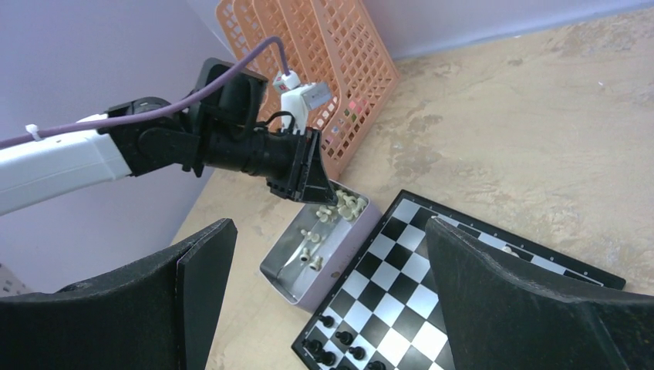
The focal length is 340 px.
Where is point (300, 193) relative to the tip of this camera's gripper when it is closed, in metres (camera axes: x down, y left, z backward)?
(-0.012, 0.041, -0.287)

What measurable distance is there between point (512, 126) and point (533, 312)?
0.494m

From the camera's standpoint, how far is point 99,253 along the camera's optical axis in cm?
73.0

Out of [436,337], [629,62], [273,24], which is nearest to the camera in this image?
[436,337]

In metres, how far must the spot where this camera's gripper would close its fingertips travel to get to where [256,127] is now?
0.281

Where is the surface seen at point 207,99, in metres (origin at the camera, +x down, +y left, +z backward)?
(-0.094, 0.129, -0.344)

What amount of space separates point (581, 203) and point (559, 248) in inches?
2.45

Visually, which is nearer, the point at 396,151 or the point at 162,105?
the point at 162,105

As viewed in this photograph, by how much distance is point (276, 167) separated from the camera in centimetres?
41.8

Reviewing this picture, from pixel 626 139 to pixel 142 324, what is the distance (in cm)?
52.2

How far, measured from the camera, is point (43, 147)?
0.299 m

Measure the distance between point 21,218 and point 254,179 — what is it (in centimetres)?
44.1

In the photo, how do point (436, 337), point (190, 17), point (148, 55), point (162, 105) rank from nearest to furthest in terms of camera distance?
point (162, 105) < point (436, 337) < point (148, 55) < point (190, 17)

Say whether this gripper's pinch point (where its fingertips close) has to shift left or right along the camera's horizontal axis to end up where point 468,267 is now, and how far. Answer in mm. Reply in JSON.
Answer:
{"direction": "right", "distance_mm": 44}

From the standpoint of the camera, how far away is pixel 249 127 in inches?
14.60

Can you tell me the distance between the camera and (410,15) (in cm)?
66.3

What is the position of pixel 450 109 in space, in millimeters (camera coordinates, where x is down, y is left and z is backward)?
(-139, -202, -576)

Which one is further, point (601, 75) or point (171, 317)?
point (601, 75)

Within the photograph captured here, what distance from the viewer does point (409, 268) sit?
1.448 ft

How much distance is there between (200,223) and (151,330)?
2.532 feet

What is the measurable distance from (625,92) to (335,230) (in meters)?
0.443

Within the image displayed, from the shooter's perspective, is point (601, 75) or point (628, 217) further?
point (601, 75)

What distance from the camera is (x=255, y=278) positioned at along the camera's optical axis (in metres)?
0.602

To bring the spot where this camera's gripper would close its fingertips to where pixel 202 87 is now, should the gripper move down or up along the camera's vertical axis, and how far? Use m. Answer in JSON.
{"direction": "up", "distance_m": 0.124}

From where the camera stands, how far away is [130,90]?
2.509ft

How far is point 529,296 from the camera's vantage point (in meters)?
0.072

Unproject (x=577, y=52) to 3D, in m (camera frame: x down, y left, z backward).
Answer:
(-0.210, -0.371, -0.503)
